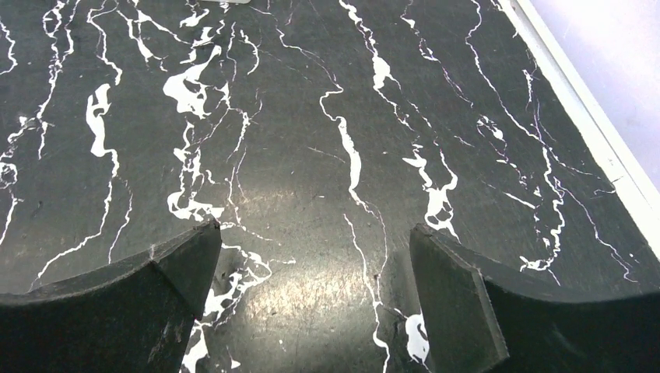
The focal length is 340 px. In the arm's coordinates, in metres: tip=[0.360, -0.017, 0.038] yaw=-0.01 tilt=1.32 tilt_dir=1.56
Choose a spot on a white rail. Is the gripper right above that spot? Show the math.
White rail: at (591, 125)
Spot straight below the gripper: (313, 247)
Error right in the picture: about 0.179 m
Error up in the picture: about 0.081 m
Picture right, in the arm's axes = (cos(yaw), sin(yaw)) = (cos(-0.01), sin(-0.01)) = (1.000, -0.010)
Picture up, in the arm's axes = (-sin(yaw), cos(yaw)) = (0.010, 1.000)
Move = error right * picture right + error up * picture up = 0.179 * (1.000, -0.010) + 0.081 * (0.010, 1.000) = (0.180, 0.079) m
Goal = tip + move = (0.360, -0.017) + (0.180, 0.079) = (0.540, 0.062) m
Length of the move = sqrt(0.180^2 + 0.079^2) = 0.197 m
Lined up (within 0.02 m)? 0.197 >= 0.02, so no
